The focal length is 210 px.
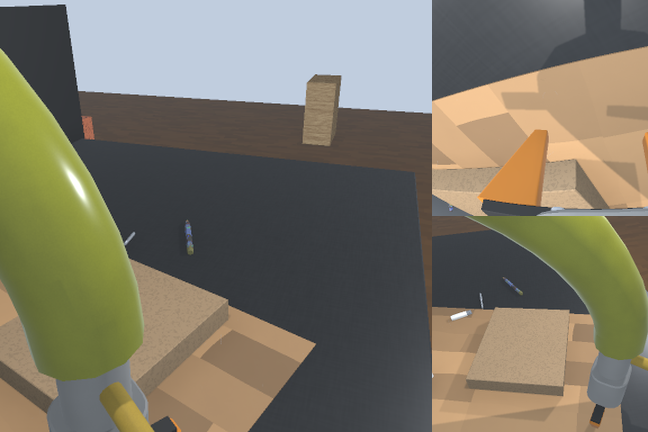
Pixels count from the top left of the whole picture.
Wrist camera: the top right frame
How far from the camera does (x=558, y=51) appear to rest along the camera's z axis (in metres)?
0.108

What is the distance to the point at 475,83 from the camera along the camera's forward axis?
0.438 ft

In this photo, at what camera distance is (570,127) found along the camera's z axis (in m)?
0.152

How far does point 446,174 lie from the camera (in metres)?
0.244

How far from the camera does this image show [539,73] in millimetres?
119

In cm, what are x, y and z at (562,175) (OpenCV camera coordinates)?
(1.8, 5.9, 18.0)

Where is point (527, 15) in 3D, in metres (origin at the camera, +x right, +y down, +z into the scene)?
(-0.007, -0.044, 0.095)

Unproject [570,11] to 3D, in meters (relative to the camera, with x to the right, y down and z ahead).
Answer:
(0.013, -0.044, 0.090)

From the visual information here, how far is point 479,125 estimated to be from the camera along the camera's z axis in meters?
0.166

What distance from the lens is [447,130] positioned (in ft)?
0.591

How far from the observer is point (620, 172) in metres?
0.200

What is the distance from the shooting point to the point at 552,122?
0.493 feet
